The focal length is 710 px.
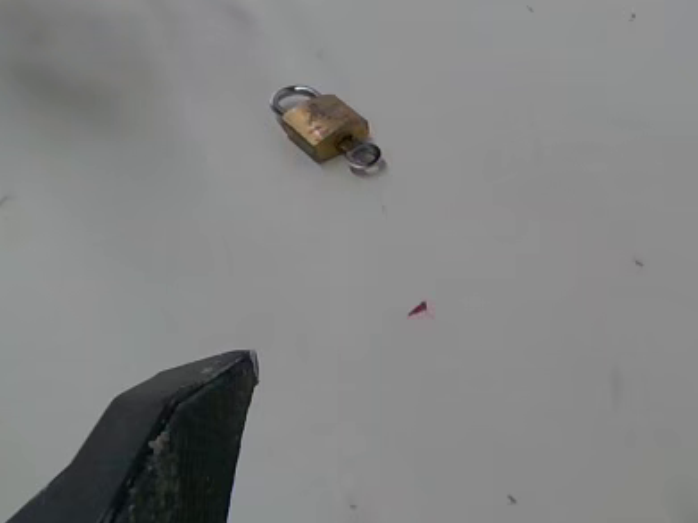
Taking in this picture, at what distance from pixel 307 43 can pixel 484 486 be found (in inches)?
8.79

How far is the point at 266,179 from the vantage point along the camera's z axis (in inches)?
10.21

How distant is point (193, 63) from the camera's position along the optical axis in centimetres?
32.0

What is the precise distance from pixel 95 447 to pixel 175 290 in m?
0.157

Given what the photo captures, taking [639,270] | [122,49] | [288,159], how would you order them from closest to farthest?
1. [639,270]
2. [288,159]
3. [122,49]

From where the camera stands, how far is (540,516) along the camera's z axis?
0.159m

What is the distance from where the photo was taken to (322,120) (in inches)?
10.38

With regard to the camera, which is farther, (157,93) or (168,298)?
(157,93)

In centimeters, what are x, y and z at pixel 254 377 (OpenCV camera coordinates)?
(-1.4, 1.7, 10.6)

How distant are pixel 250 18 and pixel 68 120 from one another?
0.328 ft

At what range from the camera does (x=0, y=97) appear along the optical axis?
31.6cm

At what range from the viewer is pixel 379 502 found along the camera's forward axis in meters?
0.168

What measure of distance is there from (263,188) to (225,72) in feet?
0.267

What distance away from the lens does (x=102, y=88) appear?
314 millimetres

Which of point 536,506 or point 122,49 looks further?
point 122,49

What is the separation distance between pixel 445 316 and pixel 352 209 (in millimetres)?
57

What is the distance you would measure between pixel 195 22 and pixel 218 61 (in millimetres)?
41

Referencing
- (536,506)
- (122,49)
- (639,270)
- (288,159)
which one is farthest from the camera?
(122,49)

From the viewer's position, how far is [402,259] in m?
0.226

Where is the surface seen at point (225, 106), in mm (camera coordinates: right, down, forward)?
(-48, -62, 294)

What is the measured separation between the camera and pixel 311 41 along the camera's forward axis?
0.324 m

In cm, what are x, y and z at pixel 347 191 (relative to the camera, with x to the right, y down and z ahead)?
(0.0, -2.4, 25.1)
